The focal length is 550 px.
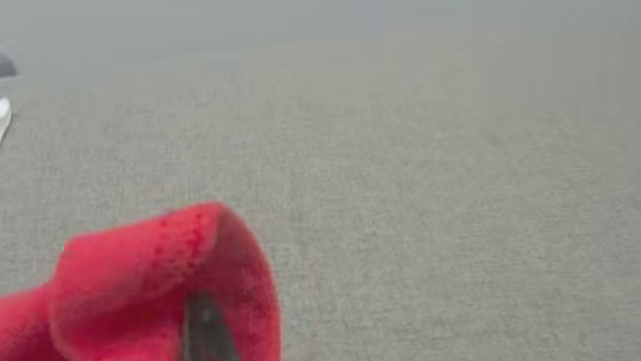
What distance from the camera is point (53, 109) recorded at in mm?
293

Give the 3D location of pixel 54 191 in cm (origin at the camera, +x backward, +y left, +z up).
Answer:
(-23.0, 11.8, -0.3)

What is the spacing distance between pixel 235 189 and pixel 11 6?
1.611 feet

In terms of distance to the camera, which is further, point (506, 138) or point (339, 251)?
point (506, 138)

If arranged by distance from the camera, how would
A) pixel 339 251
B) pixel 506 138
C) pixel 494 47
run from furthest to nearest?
pixel 494 47 > pixel 506 138 > pixel 339 251

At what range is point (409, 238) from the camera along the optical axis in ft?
0.717

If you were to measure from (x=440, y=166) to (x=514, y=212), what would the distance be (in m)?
0.035

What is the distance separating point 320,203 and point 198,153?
0.065 m

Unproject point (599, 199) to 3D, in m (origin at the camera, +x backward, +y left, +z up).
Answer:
(-0.242, -0.103, -0.009)

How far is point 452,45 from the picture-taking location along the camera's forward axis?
1.113ft

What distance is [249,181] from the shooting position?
240mm

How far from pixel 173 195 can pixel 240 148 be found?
0.143 feet

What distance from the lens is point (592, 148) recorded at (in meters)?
0.267

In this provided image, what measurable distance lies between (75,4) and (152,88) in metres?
0.350

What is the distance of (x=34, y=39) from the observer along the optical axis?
598 millimetres

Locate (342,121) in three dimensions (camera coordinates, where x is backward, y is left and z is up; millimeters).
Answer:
(-279, -9, 27)

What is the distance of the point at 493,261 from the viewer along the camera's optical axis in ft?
0.699

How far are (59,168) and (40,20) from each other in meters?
0.426

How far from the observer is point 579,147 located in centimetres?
26.7

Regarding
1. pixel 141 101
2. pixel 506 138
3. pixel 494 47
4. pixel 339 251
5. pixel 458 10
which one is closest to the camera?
pixel 339 251

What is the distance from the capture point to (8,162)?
0.809 feet

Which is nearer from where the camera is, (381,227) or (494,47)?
(381,227)
